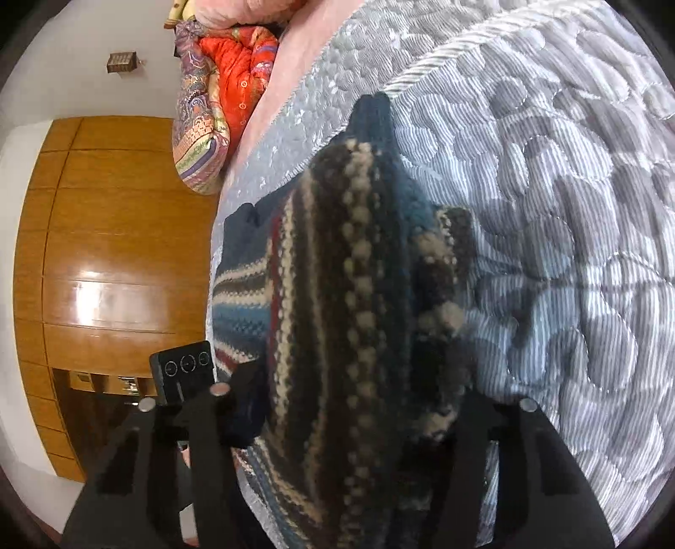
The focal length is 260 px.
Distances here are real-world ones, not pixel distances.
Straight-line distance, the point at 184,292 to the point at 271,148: 1.87 meters.
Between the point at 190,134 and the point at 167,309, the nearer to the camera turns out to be the point at 190,134.
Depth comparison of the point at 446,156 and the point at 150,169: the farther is the point at 150,169.
